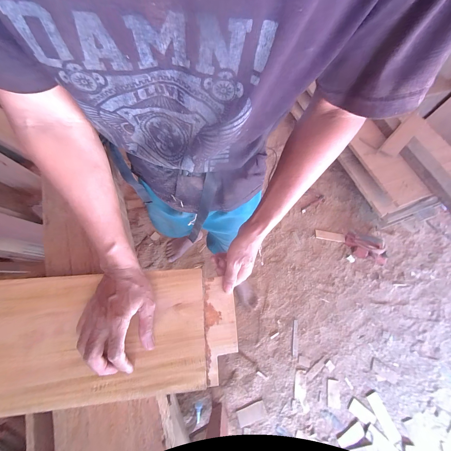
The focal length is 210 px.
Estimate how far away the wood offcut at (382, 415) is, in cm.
92.0
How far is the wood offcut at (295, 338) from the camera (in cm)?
104.7
